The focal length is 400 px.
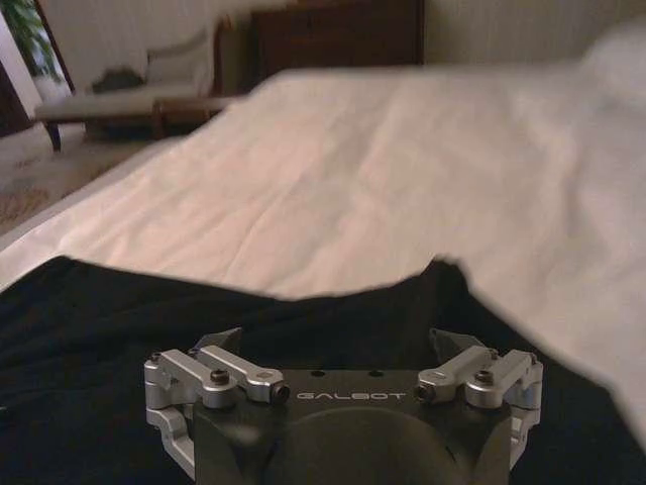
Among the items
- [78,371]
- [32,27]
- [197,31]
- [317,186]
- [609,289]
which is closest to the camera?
[78,371]

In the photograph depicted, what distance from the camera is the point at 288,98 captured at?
1094mm

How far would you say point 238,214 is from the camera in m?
0.515

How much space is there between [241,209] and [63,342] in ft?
0.870

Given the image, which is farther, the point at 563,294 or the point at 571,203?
the point at 571,203

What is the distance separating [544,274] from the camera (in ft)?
1.245

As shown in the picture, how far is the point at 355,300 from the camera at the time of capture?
0.331 metres

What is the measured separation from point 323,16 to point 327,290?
2545 millimetres

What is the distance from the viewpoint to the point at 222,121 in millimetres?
1004

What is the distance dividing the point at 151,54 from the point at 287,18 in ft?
4.504

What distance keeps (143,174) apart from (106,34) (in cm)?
329.0

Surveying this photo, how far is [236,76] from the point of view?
270.9cm

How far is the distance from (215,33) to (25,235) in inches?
91.89

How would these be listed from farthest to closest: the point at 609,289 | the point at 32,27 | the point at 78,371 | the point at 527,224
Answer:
the point at 32,27 → the point at 527,224 → the point at 609,289 → the point at 78,371

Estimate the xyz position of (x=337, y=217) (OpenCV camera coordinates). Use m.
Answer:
(0.023, -0.033, 0.485)

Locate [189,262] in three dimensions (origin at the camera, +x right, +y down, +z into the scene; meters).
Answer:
(-0.143, 0.019, 0.438)

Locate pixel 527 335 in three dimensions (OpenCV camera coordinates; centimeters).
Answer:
(17.3, 7.5, 32.7)

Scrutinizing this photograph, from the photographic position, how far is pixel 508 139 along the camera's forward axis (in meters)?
0.658

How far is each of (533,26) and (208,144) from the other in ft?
9.034

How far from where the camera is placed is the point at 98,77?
11.207 feet

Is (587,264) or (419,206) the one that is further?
(419,206)

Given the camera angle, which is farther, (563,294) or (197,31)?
(197,31)

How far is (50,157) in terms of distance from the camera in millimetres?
2990
